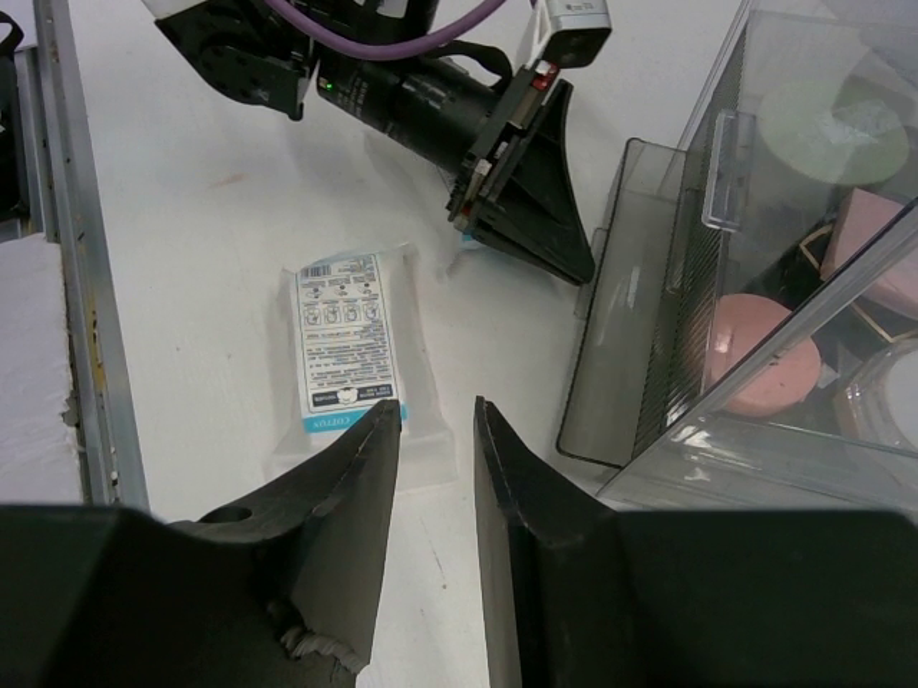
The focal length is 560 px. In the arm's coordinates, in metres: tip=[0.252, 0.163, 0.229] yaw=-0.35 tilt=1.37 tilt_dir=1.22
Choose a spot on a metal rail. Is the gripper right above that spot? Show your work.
Metal rail: at (79, 287)
Going straight down, the gripper lands at: (443, 543)
Offset right in the image ≈ -0.281 m
Offset up in the image ≈ 0.183 m
Image right, in the arm's axes = (cos(yaw), sin(yaw)) = (cos(-0.35), sin(-0.35)) = (0.939, -0.343)
Image up, in the arm's axes = (-sin(yaw), cos(yaw)) = (0.343, 0.939)
Move = offset right · image right + offset up · image up = -0.281 · (0.939, -0.343) + 0.183 · (0.343, 0.939) = (-0.201, 0.268) m
Goal = tip + move = (0.252, 0.163) + (-0.201, 0.268) = (0.051, 0.431) m
Length of the move = √((-0.201)² + 0.268²) = 0.335 m
Lined up (within 0.02 m)? 0.335 ≥ 0.02, so no
